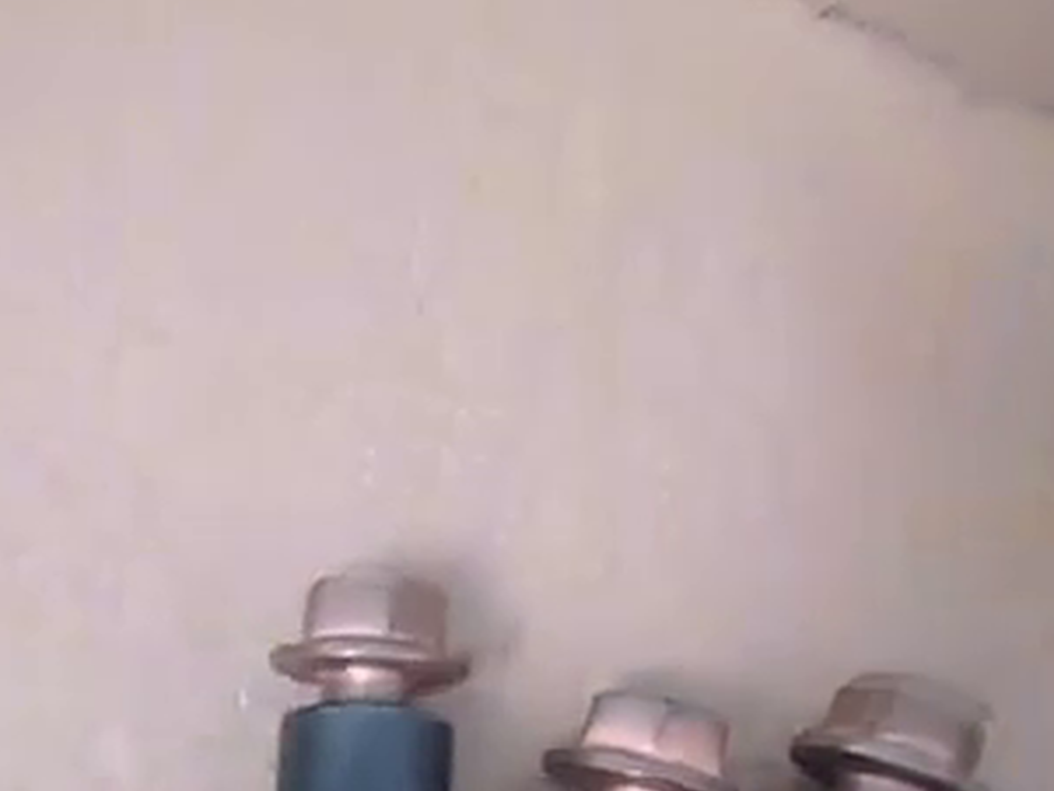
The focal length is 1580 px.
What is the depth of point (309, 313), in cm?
18.6
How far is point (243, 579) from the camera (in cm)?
17.7
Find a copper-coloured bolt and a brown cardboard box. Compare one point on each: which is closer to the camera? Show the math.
Copper-coloured bolt: pixel (894, 747), depth ≈ 16.0 cm
Brown cardboard box: pixel (194, 197), depth ≈ 18.8 cm
Depths: 16.0 < 18.8
Answer: copper-coloured bolt
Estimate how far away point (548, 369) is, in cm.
18.6
